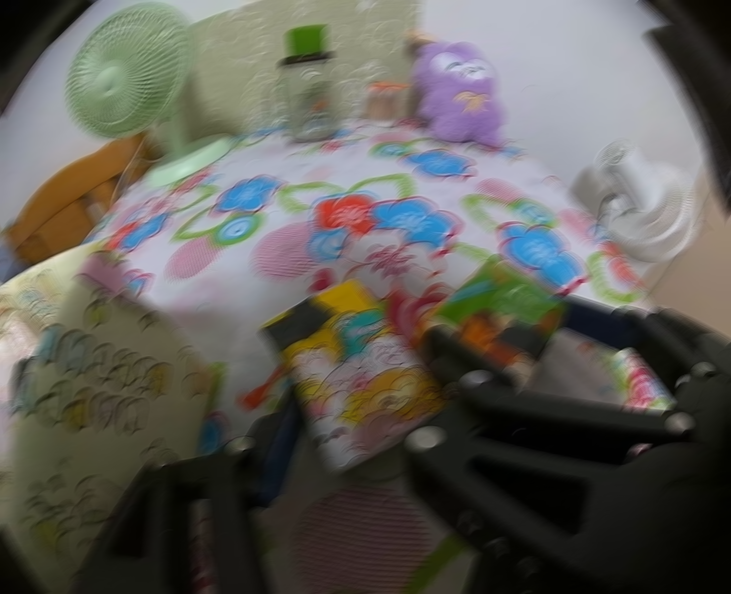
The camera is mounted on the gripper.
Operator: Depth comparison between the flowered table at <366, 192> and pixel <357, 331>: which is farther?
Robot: the flowered table at <366, 192>
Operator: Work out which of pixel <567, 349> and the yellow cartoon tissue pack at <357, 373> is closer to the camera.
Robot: the yellow cartoon tissue pack at <357, 373>
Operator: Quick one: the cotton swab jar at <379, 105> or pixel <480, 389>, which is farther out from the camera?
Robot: the cotton swab jar at <379, 105>
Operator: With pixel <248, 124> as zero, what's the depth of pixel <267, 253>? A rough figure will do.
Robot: -219 mm
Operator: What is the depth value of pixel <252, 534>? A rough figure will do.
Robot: 45 mm
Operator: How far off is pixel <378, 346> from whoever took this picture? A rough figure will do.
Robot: 112 mm
